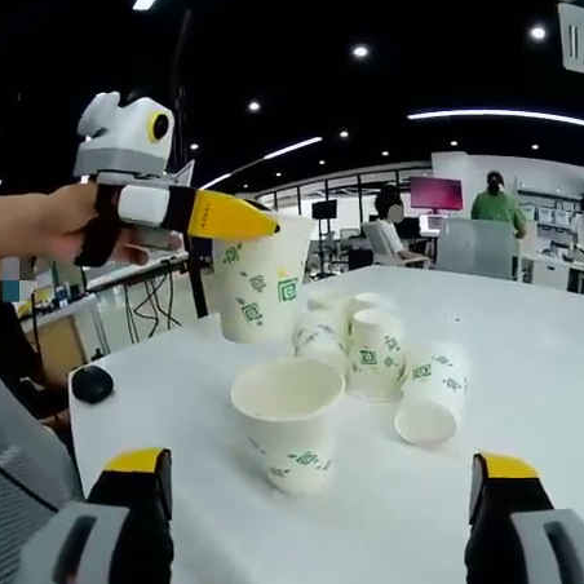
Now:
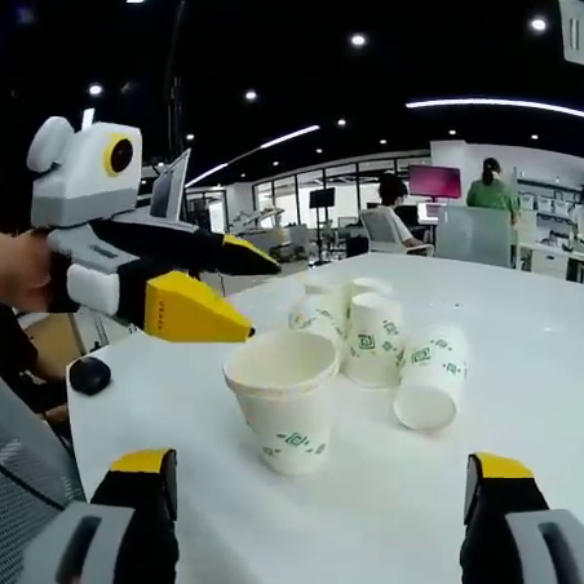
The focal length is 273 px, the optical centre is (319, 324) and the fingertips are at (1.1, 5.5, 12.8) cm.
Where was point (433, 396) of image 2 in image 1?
[434, 411]
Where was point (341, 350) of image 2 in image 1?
[344, 368]
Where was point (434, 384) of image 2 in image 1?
[435, 400]
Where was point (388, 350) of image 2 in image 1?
[389, 366]
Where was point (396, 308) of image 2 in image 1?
[397, 323]
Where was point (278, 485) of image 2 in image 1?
[285, 501]
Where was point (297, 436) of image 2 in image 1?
[308, 455]
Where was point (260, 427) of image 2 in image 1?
[267, 448]
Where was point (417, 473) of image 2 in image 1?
[418, 486]
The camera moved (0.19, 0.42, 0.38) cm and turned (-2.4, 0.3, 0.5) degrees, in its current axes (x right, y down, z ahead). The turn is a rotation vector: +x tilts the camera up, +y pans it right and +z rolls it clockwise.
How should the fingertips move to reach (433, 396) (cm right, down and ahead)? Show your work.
Same point in image 1: (434, 411)
Lens distortion: too large to triangulate
Estimated depth ≈ 18.7 cm
Right of the camera ≈ 8.5 cm
Down from the camera ≈ 5.3 cm
Offset = (right, down, depth) − fingertips = (8.5, 5.3, 18.7) − (1.1, 5.5, 12.8) = (7.4, -0.2, 5.9) cm
Between the fingers? no
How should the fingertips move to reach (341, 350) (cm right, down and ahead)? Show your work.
Same point in image 1: (344, 368)
Lens distortion: small
Corrected for the turn = (344, 368) rotated by (2.4, -0.3, -0.5) degrees = (343, 356)
Shift in y = 356 − 350 = 6 px, too small to triangulate
Estimated depth ≈ 29.2 cm
Right of the camera = (x − centre x) × depth / focal length = (341 − 319) × 29.2 / 273 = 2.4 cm
Down from the camera = (y − centre y) × depth / focal length = (350 − 324) × 29.2 / 273 = 2.8 cm
Offset = (right, down, depth) − fingertips = (2.4, 2.8, 29.2) − (1.1, 5.5, 12.8) = (1.3, -2.7, 16.4) cm
Between the fingers? no
